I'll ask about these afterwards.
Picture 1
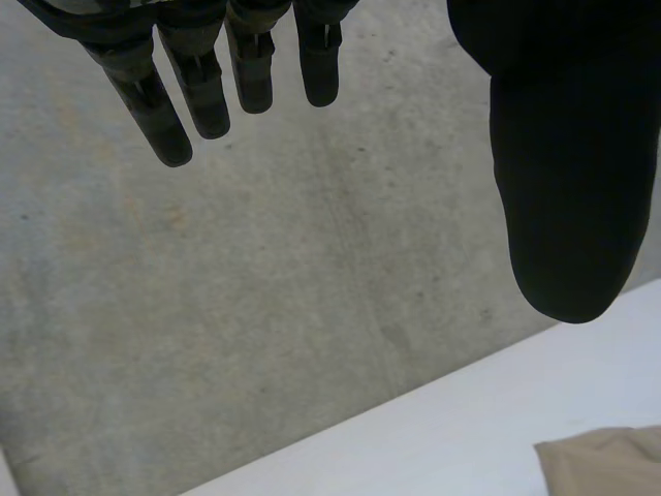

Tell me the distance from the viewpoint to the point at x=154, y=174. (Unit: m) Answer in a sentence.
From where the picture was taken, the point at x=154, y=174 is about 0.617m away.
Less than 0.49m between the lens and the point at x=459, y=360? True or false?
False
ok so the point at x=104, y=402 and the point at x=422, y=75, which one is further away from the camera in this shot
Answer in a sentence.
Between the point at x=104, y=402 and the point at x=422, y=75, the object deeper in the scene is the point at x=422, y=75.
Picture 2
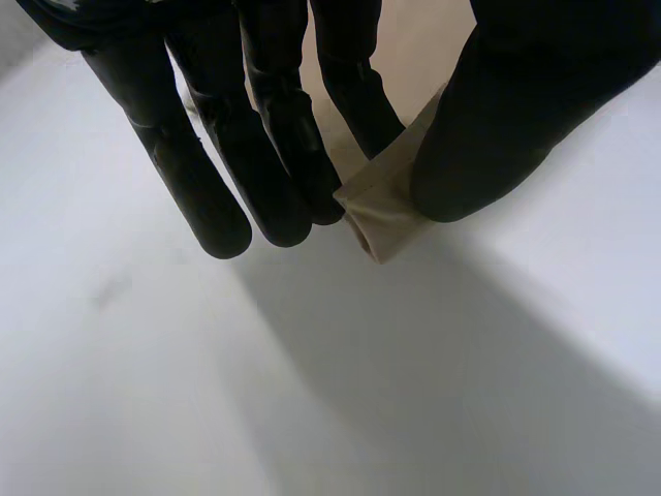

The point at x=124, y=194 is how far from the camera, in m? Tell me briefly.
The point at x=124, y=194 is at a depth of 0.381m.
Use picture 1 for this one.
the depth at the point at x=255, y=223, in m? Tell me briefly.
The point at x=255, y=223 appears at a camera distance of 0.652m.
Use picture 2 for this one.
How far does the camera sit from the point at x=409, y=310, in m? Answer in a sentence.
Looking through the camera, the point at x=409, y=310 is about 0.261m away.
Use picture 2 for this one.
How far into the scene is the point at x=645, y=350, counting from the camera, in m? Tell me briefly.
The point at x=645, y=350 appears at a camera distance of 0.220m.
